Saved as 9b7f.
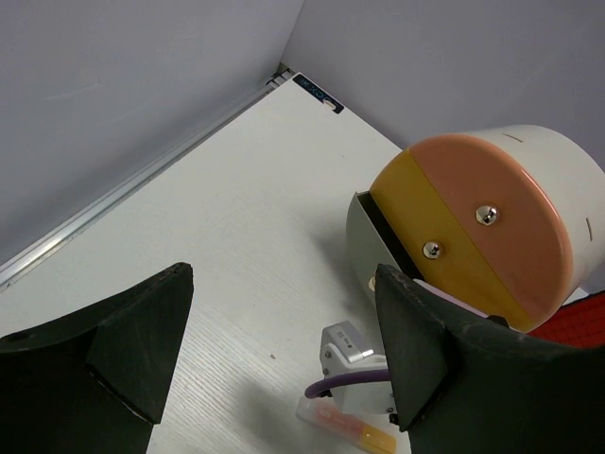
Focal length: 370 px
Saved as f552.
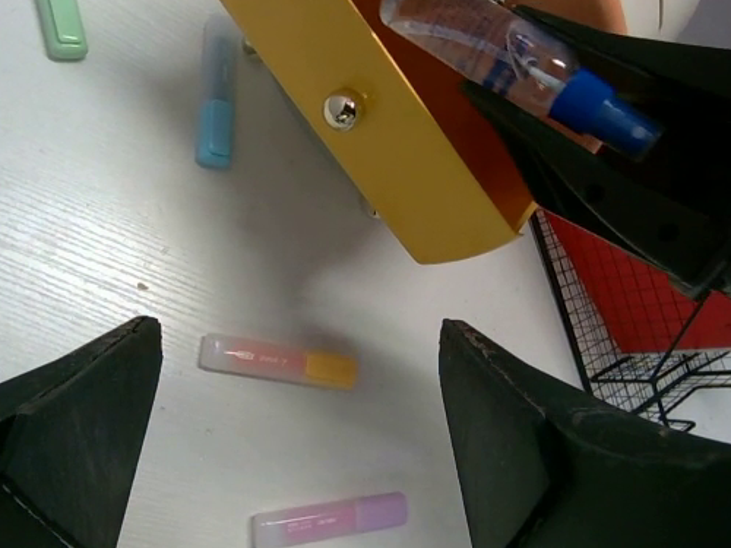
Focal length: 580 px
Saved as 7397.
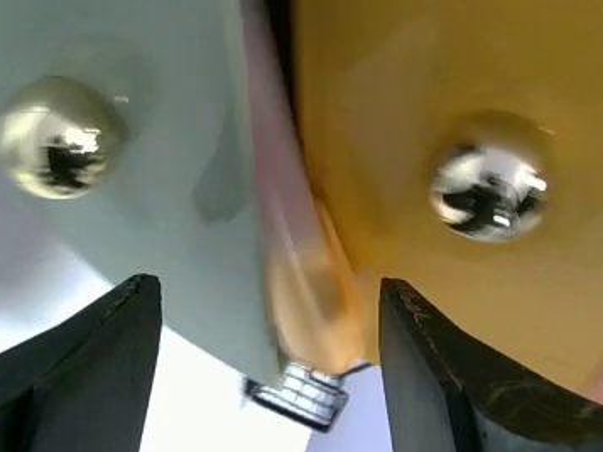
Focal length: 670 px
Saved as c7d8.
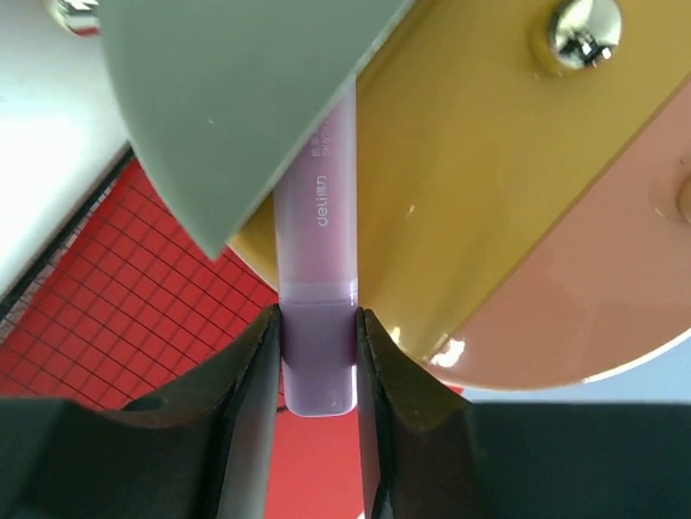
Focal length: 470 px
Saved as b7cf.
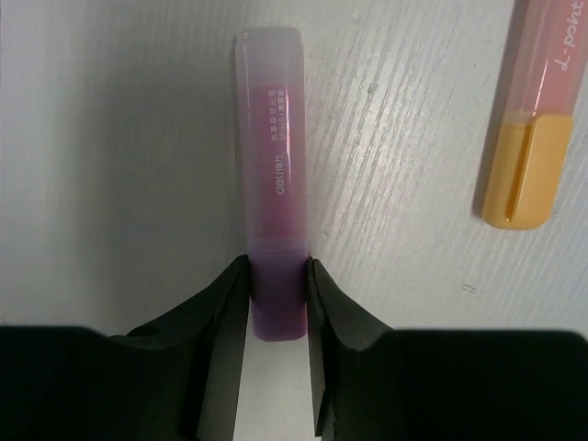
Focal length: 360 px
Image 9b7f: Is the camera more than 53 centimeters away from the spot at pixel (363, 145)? Yes.
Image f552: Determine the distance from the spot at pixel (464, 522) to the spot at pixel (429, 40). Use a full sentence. The spot at pixel (464, 522) and the spot at pixel (429, 40) sit about 38.5 centimeters from each other.
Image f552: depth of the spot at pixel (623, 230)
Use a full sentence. The picture puts the spot at pixel (623, 230) at a depth of 22.1 centimeters.
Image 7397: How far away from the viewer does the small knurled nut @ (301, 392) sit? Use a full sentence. The distance between the lens and the small knurled nut @ (301, 392) is 51.8 centimeters.
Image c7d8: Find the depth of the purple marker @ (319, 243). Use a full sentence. Along the camera's viewing axis, the purple marker @ (319, 243) is 12.7 centimeters out.
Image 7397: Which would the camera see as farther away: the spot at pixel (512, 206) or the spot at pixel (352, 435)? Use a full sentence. Between the spot at pixel (512, 206) and the spot at pixel (352, 435), the more distant from the lens is the spot at pixel (352, 435).
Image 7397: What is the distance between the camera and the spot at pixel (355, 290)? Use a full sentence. The spot at pixel (355, 290) has a depth from the camera of 17.3 centimeters.
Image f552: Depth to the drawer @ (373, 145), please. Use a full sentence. The camera sees the drawer @ (373, 145) at a depth of 31.4 centimeters.
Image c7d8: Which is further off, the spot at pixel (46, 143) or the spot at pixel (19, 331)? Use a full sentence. Of the pair the spot at pixel (46, 143) and the spot at pixel (19, 331), the one farther out is the spot at pixel (19, 331).
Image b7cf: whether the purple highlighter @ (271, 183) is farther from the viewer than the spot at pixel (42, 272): No.
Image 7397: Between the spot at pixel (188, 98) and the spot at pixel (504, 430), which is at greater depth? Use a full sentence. Looking at the spot at pixel (188, 98) and the spot at pixel (504, 430), the one further back is the spot at pixel (188, 98).
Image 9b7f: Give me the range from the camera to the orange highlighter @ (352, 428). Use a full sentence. Judging by eye, the orange highlighter @ (352, 428) is 39.5 centimeters from the camera.
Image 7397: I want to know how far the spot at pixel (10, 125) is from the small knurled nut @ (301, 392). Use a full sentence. As the crow flies, the spot at pixel (10, 125) to the small knurled nut @ (301, 392) is 43.2 centimeters.
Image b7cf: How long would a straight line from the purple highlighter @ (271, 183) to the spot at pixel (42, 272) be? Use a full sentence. The vector from the purple highlighter @ (271, 183) to the spot at pixel (42, 272) has a length of 10.5 centimeters.
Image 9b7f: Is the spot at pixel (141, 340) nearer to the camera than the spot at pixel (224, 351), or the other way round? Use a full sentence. When the spot at pixel (224, 351) and the spot at pixel (141, 340) are compared by distance to the camera, the closer is the spot at pixel (141, 340).
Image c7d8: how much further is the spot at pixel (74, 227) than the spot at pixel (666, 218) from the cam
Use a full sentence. How much farther the spot at pixel (74, 227) is than the spot at pixel (666, 218) from the camera: 16.3 centimeters.
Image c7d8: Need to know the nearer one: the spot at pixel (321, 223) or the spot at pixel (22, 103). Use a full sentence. Comparing the spot at pixel (321, 223) and the spot at pixel (22, 103), the smaller distance from the camera belongs to the spot at pixel (321, 223).
